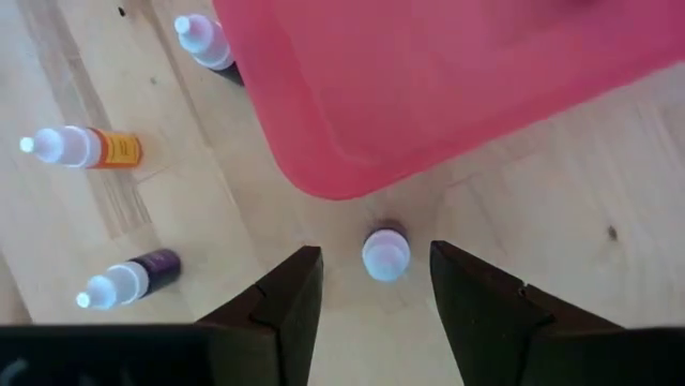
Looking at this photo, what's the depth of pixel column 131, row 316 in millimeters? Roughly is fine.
The camera depth at pixel column 131, row 316 is 182 mm.
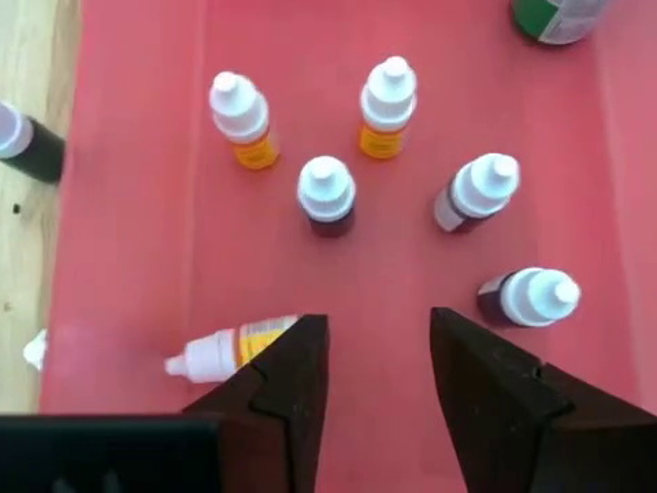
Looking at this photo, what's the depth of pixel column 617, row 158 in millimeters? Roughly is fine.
The camera depth at pixel column 617, row 158 is 171 mm.
